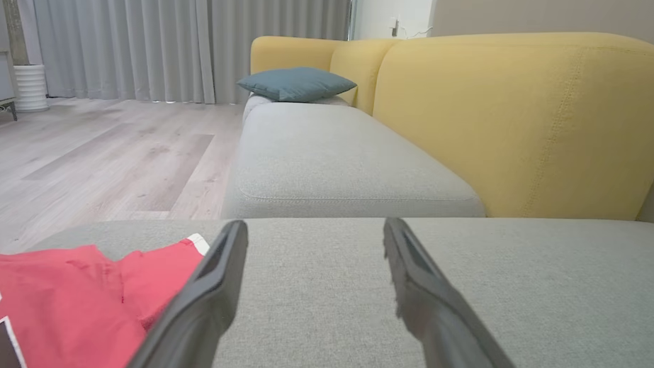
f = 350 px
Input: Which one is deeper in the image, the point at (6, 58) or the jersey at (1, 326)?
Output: The point at (6, 58)
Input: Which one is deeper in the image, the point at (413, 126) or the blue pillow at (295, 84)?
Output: The blue pillow at (295, 84)
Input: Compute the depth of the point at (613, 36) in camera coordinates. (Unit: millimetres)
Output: Around 667 millimetres
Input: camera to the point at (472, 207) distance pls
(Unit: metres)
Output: Around 0.754 metres
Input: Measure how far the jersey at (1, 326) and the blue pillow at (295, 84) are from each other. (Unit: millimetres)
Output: Around 1632 millimetres
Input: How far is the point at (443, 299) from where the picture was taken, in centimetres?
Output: Around 7.3 centimetres
